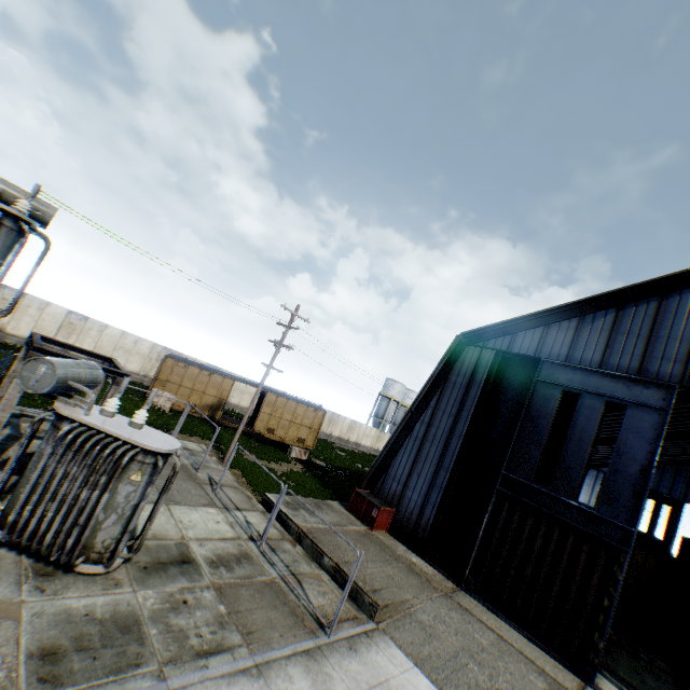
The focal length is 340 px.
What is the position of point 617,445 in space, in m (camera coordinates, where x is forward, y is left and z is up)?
(13.09, -10.33, -3.83)

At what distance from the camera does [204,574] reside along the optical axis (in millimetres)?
9125

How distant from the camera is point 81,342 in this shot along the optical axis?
1006 inches

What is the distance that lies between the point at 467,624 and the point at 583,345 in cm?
1195

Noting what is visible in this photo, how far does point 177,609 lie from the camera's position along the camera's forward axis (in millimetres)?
7602

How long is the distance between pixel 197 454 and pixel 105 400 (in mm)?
8425

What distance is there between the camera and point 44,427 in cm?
1343

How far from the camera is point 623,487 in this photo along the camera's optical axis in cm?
1252

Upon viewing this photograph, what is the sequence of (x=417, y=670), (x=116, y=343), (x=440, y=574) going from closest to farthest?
(x=417, y=670)
(x=440, y=574)
(x=116, y=343)

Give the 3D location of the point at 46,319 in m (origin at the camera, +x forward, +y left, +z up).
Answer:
(24.03, 20.76, 1.76)

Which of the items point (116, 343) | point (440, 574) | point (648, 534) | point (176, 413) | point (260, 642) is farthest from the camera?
point (648, 534)

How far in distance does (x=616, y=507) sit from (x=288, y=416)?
67.7 feet

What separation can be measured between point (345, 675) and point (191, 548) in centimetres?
520

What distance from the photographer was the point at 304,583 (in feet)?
35.1

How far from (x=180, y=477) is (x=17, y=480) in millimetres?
5572

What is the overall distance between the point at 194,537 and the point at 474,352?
15.0m

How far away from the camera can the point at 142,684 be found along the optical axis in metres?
5.78

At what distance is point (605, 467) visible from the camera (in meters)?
49.6

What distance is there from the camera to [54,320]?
2431 cm

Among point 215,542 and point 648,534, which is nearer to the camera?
point 215,542

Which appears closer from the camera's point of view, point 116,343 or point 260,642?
point 260,642

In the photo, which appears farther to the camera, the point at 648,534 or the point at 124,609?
the point at 648,534

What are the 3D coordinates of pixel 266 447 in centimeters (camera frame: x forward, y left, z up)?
(2541, 576, -758)
